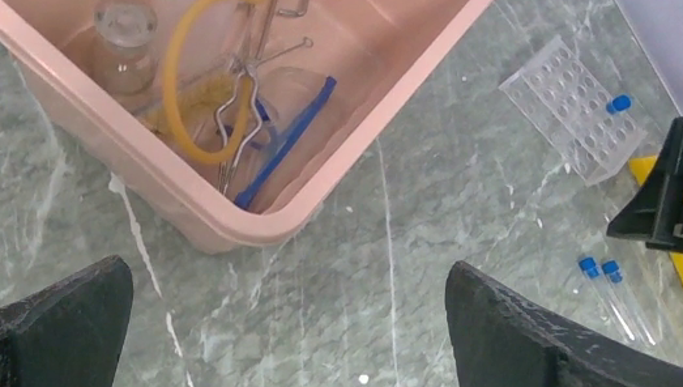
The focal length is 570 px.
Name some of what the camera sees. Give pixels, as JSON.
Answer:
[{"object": "clear plastic well tray", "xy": [573, 122]}]

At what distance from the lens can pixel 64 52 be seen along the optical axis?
1.174 feet

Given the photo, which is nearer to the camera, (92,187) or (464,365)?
(464,365)

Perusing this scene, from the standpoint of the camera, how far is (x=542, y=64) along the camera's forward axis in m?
0.553

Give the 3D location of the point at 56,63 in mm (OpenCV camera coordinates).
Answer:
(-134, -61, 258)

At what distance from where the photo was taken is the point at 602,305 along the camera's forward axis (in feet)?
1.702

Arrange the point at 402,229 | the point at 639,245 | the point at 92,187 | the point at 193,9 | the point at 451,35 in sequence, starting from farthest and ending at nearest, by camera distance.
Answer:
the point at 639,245
the point at 402,229
the point at 92,187
the point at 451,35
the point at 193,9

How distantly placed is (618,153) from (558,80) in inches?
4.19

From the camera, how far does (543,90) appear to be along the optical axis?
0.550 m

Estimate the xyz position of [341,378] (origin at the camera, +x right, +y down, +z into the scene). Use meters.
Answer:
(0.000, 0.134, 0.406)

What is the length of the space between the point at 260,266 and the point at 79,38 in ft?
0.651

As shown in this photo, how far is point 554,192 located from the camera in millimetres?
544

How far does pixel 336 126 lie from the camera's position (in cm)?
46.7

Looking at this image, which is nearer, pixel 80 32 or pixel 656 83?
pixel 80 32

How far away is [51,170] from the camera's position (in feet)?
1.242

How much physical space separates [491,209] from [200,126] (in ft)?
0.873

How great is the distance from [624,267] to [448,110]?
0.734 ft

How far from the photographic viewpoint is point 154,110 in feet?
1.270
